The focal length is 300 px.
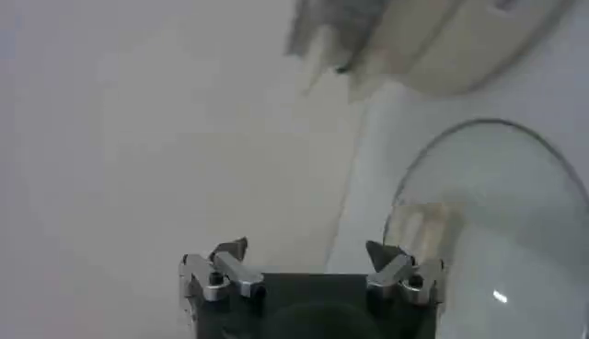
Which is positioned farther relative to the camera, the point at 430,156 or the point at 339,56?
the point at 430,156

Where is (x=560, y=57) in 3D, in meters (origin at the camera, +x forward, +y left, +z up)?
(0.252, -0.223, 0.093)

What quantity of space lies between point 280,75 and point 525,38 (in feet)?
1.52

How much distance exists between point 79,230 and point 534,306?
79.8 cm

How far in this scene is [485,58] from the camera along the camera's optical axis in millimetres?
292

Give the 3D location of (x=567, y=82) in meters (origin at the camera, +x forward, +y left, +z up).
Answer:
(0.242, -0.220, 0.070)

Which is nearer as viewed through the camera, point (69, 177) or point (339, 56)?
point (339, 56)

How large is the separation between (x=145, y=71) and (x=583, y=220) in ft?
2.33

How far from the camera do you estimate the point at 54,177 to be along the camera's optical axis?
2.144 feet

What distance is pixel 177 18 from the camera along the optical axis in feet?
2.05

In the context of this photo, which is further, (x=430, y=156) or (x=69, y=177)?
(x=69, y=177)

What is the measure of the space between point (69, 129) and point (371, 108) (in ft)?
2.12

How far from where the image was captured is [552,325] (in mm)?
225

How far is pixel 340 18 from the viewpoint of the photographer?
268mm

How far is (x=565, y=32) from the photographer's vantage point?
0.825 ft

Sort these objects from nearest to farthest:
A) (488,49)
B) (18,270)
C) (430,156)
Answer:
(488,49) → (430,156) → (18,270)

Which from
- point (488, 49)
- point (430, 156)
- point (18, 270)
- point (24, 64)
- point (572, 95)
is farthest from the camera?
point (18, 270)

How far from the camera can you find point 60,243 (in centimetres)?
67.6

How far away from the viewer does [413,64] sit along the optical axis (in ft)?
1.04

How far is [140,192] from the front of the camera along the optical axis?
0.67m

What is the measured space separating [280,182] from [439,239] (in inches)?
16.91

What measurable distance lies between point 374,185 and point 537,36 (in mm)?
339

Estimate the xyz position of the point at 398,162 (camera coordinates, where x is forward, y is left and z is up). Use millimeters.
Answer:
(493, -171, 12)
